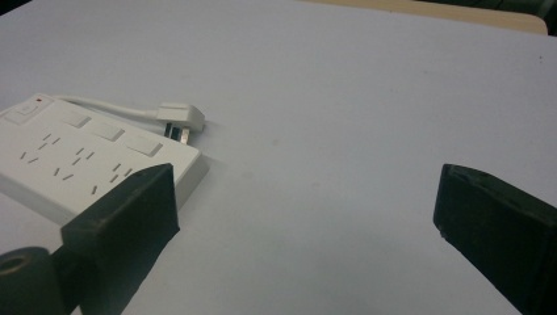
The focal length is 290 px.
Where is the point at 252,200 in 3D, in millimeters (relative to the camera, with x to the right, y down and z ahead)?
(-20, 35, 230)

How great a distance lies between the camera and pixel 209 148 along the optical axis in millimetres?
267

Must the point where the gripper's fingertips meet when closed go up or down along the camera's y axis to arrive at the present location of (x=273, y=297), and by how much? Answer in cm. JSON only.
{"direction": "down", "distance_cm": 8.5}

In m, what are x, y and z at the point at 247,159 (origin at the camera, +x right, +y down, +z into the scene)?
(-0.027, 0.002, 0.256)

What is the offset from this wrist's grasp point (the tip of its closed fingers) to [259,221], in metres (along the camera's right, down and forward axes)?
(-0.023, 0.043, 0.106)

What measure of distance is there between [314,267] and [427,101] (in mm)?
205

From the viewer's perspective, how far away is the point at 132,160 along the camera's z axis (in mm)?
230

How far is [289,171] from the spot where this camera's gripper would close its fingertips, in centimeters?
13.3

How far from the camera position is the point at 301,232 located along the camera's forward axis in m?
0.211

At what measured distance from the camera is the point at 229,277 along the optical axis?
0.194m

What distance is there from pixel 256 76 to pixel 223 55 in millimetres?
65

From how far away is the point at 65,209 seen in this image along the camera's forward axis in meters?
0.209

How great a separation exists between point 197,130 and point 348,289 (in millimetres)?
188

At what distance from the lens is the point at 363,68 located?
1.075 ft

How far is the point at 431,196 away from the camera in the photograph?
0.223 m

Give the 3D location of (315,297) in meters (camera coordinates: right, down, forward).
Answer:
(0.024, 0.090, 0.183)

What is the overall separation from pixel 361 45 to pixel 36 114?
1.191ft

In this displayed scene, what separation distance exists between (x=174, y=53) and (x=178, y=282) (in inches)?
11.56

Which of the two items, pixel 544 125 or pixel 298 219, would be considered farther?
pixel 544 125

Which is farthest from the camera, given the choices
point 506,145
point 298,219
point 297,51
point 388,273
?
point 297,51

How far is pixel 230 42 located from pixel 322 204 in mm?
264

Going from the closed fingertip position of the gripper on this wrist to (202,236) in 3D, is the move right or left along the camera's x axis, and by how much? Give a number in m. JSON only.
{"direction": "left", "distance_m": 0.065}

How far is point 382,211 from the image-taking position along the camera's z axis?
21.7cm

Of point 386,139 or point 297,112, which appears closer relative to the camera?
point 386,139

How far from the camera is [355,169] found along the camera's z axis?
0.243 meters

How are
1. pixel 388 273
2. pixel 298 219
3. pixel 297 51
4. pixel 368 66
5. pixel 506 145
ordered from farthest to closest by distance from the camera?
1. pixel 297 51
2. pixel 368 66
3. pixel 506 145
4. pixel 298 219
5. pixel 388 273
